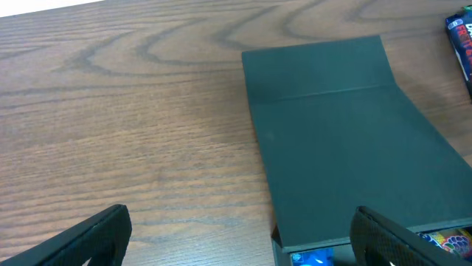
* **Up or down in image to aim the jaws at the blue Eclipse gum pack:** up
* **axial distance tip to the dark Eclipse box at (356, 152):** 148 millimetres
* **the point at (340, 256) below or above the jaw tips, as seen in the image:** below
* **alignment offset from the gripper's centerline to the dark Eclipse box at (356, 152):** 126 millimetres to the right, 57 millimetres down
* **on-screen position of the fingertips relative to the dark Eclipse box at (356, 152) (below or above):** below
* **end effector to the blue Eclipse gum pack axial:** 293 millimetres
